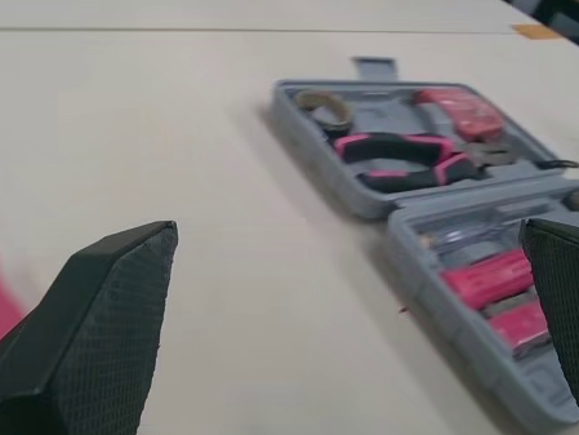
(1) The surface at <426, 203> — depth, in mm? Just the number.
Solution: 273
(2) Measure how far the surface at <25, 280> and the surface at <570, 207> are from each other. Answer in mm. Just the number.
Solution: 321
(3) Answer this for the image: the surface at <515, 349> closer to the camera than the surface at <570, 207>? (yes/no)
Solution: Yes.
(4) Please report the distance between the lens and the surface at <306, 238>. Answer in mm. Just the number.
Solution: 251
(5) Tell me the distance from the camera to the surface at <275, 221>. Answer in mm. Just the number.
Solution: 254
